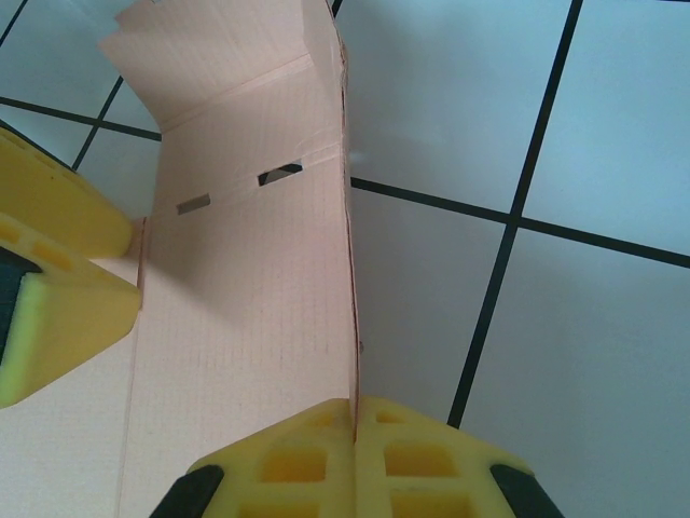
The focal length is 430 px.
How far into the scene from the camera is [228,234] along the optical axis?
0.531 feet

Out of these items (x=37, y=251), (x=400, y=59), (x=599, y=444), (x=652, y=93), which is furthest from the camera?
(x=400, y=59)

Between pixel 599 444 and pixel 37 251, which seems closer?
pixel 37 251

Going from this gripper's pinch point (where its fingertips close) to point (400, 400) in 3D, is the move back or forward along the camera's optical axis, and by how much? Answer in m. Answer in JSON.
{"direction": "forward", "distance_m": 0.047}

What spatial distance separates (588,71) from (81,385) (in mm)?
226

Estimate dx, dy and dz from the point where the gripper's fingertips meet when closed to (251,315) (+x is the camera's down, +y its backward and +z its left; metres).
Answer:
(-0.016, -0.054, 0.034)

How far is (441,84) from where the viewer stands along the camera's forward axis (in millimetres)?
169

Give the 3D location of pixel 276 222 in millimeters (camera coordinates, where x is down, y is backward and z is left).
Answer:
(-15, -154, 25)

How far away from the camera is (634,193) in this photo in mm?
140

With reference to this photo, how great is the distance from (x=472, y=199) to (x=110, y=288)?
120 millimetres

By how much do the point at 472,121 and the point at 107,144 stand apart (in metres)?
0.17

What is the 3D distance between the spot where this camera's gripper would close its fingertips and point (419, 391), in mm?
52

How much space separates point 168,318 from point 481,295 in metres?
0.12

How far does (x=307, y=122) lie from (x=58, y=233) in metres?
0.10

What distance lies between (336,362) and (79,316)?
0.07 metres

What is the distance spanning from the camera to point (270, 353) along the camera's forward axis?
0.459 feet

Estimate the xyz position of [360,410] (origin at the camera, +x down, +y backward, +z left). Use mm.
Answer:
(28, -81, -3)

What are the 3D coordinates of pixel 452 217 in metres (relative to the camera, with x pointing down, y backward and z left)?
(-0.017, -0.153, -0.039)

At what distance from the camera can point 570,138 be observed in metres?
0.15

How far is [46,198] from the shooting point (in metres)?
0.16

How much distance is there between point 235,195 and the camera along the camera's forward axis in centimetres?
16.6

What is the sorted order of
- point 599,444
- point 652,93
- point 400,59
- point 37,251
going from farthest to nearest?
1. point 400,59
2. point 652,93
3. point 599,444
4. point 37,251

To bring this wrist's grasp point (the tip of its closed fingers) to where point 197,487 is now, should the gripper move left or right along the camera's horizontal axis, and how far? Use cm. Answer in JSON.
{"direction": "left", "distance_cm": 2.3}

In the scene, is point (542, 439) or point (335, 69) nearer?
point (542, 439)

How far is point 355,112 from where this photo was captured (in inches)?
6.91

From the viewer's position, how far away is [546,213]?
0.15m

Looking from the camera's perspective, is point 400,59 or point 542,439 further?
point 400,59
